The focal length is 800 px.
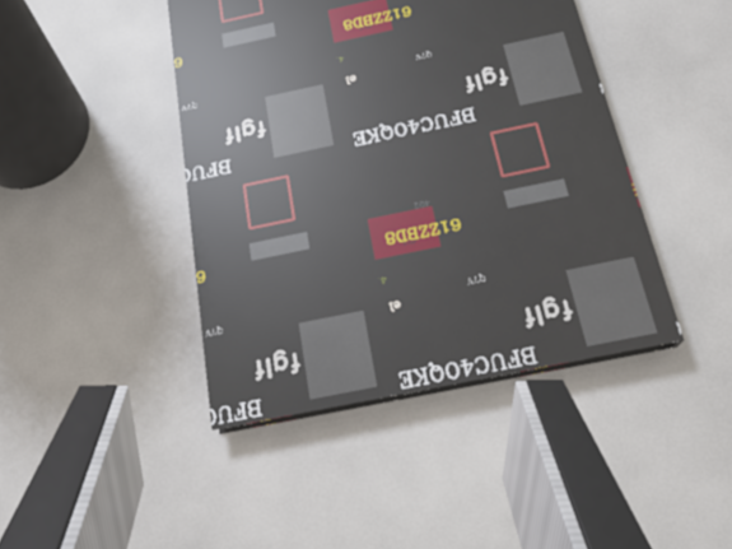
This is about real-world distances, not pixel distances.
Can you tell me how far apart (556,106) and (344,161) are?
0.247ft

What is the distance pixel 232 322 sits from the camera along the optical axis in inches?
10.39

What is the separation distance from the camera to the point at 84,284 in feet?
0.935

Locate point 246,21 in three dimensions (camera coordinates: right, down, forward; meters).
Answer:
(-0.045, -0.096, 0.305)

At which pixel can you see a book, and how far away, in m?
(401, 190), 0.273 m

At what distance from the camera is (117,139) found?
11.98 inches

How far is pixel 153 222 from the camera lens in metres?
0.291

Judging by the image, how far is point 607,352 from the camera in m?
0.247

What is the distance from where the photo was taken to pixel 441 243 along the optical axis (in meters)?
0.265

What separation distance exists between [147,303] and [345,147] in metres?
0.089

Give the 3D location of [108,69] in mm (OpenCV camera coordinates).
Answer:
(-102, -81, 316)

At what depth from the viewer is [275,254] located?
10.65 inches

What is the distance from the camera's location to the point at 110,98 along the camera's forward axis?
31.1 centimetres
